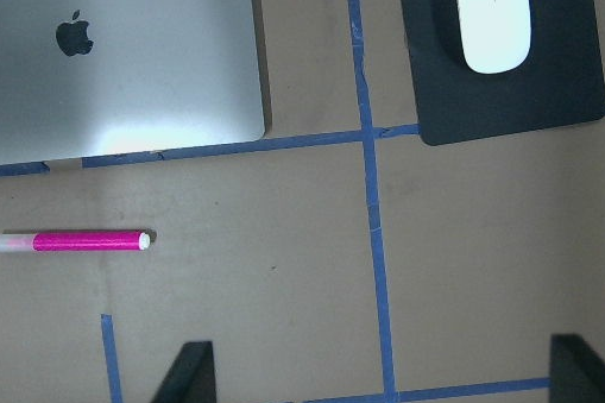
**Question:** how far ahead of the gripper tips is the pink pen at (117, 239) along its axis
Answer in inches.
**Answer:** 12.3 in.

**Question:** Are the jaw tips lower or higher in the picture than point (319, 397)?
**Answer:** Higher.

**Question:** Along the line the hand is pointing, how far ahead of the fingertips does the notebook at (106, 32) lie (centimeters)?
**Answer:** 32.6 cm.

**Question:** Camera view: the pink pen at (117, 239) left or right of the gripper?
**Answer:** Left.

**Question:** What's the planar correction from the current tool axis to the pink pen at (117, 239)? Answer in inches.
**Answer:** 8.0 in left; 2.1 in down.

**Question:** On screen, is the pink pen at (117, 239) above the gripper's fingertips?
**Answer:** Yes.

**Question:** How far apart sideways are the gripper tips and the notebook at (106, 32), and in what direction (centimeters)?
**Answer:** 21.0 cm left.

